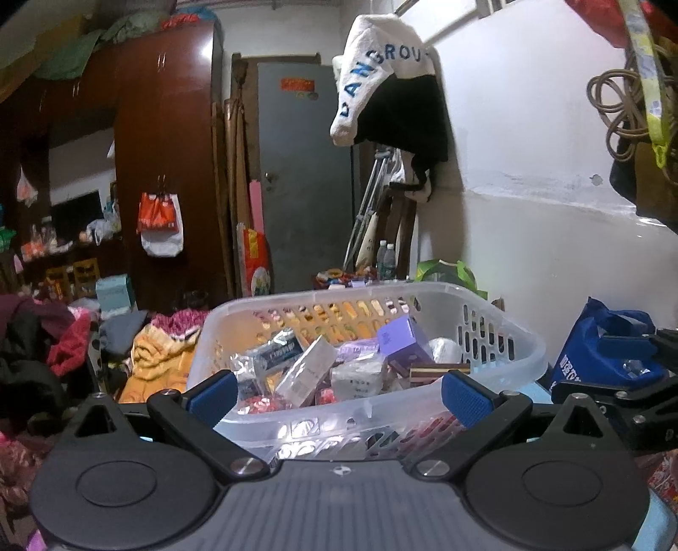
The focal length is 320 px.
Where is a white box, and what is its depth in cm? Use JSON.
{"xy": [307, 373], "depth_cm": 28.5}
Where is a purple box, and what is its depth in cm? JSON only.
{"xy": [401, 339], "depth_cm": 30.4}
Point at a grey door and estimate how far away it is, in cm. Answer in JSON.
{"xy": [304, 177], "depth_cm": 246.0}
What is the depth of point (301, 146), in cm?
235.4
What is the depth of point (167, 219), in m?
1.932
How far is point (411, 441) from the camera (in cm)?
22.6
